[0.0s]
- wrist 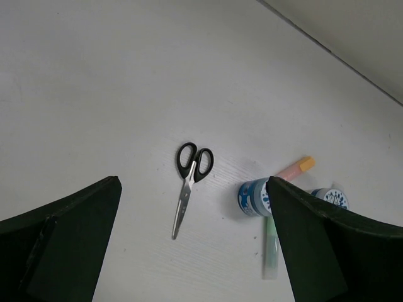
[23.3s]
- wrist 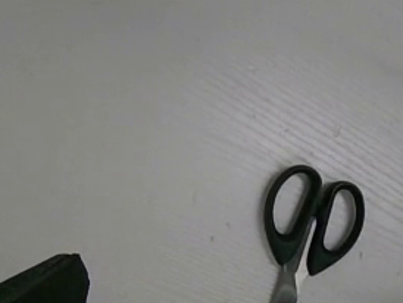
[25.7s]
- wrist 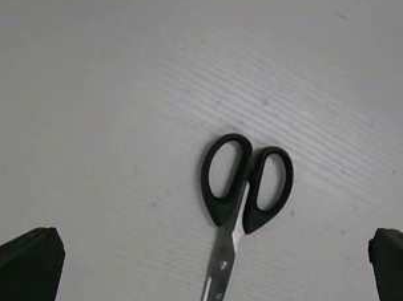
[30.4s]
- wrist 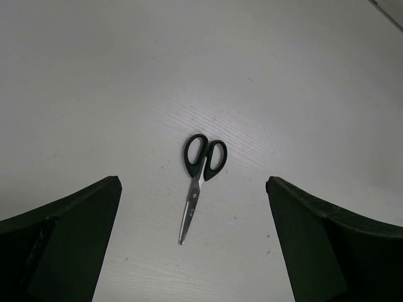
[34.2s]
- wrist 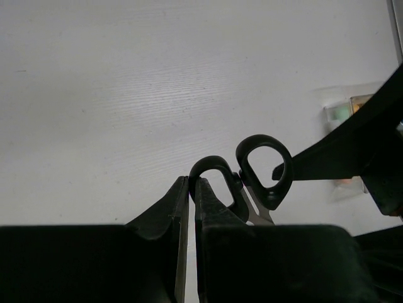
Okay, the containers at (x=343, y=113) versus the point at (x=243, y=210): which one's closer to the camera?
the point at (x=243, y=210)
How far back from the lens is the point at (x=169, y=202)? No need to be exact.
about 10 cm
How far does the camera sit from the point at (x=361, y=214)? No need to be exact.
about 48 cm
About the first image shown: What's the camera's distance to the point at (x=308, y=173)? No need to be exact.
about 50 cm
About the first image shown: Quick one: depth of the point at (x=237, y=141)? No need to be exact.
about 46 cm
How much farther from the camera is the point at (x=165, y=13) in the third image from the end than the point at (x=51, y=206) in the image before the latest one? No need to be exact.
24 cm
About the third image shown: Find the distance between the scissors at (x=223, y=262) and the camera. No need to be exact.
about 34 cm
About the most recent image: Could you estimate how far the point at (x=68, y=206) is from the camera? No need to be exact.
about 31 cm
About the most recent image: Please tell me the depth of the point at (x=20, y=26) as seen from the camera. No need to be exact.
about 29 cm
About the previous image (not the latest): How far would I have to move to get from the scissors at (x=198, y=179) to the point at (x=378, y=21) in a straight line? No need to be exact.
about 48 cm
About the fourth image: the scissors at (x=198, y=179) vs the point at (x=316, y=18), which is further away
the point at (x=316, y=18)
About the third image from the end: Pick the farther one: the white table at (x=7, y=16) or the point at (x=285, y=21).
the point at (x=285, y=21)
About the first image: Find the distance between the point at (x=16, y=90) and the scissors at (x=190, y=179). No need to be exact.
about 28 cm
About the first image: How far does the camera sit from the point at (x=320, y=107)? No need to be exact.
about 55 cm
